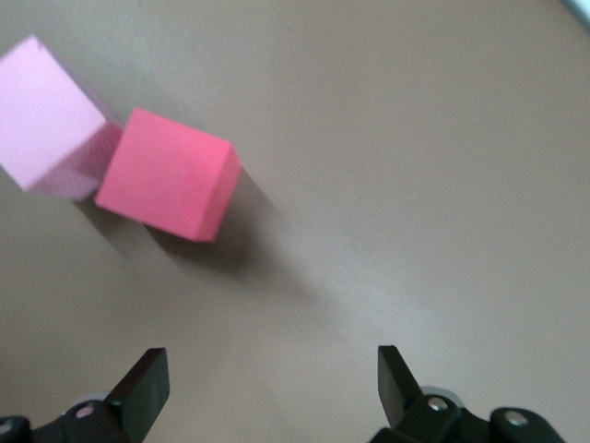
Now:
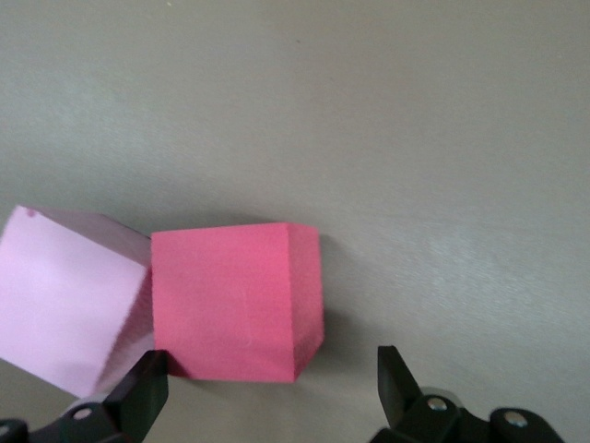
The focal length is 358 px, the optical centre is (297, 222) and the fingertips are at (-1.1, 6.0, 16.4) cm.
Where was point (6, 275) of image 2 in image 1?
[2, 80]
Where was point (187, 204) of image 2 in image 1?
[157, 105]
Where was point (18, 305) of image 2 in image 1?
[1, 104]
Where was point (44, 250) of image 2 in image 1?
[38, 76]
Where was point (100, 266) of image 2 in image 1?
[75, 105]
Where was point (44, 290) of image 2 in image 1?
[26, 101]
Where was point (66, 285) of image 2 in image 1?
[43, 107]
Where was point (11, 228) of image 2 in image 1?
[20, 50]
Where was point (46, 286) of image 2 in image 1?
[28, 99]
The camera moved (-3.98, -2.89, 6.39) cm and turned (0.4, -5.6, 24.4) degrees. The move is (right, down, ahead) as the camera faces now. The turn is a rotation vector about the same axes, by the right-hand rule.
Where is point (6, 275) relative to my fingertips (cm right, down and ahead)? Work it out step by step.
Match in image 1: (2, 80)
Lens distortion: small
Corrected for the turn = (2, 80) rotated by (-0.4, 5.6, -24.4) degrees = (28, 210)
Shift in y = 210 - 275 = -65 px
Pixels from centre = 210 - 222 = -12 px
Depth = (focal length · move down - pixels from centre · move ahead) / shift = (358 · (-2.89) - (-12) · 6.39) / (-65) = (-1034.62 - (-76.68)) / (-65) = -957.94 / (-65) = 14.7 cm
Right of the camera ≈ -12.1 cm
Down from the camera ≈ 2.2 cm
Offset = (right, down, depth) - fingertips = (-12.1, 2.2, 14.7) - (-1.1, 6.0, 16.4) = (-11.0, -3.8, -1.7) cm
Would the fingertips close on that exact spot? no
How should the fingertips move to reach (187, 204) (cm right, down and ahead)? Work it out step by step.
Match in image 1: (157, 105)
Lens distortion: small
Corrected for the turn = (157, 105) rotated by (-0.4, 5.6, -24.4) degrees = (162, 170)
Shift in y = 170 - 204 = -34 px
Pixels from centre = 170 - 222 = -52 px
Depth = (focal length · move down - pixels from centre · move ahead) / shift = (358 · (-2.89) - (-52) · 6.39) / (-34) = (-1034.62 - (-332.28)) / (-34) = -702.34 / (-34) = 20.7 cm
Right of the camera = (x - centre x) · depth / focal length = (187 - 297) · 20.7 / 358 = -6.4 cm
Down from the camera = (y - centre y) · depth / focal length = (204 - 222) · 20.7 / 358 = -1.0 cm
Offset = (right, down, depth) - fingertips = (-6.4, -1.0, 20.7) - (-1.1, 6.0, 16.4) = (-5.3, -7.0, 4.3) cm
Would the fingertips close on that exact spot? no
